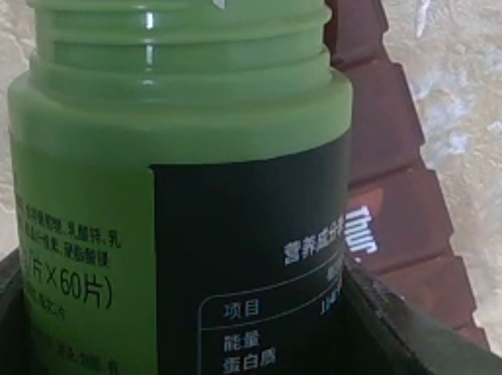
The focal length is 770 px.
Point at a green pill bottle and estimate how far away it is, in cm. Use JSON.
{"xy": [180, 108], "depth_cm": 9.0}
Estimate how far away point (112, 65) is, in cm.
9.2
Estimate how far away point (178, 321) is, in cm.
9.6
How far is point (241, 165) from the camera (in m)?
0.091
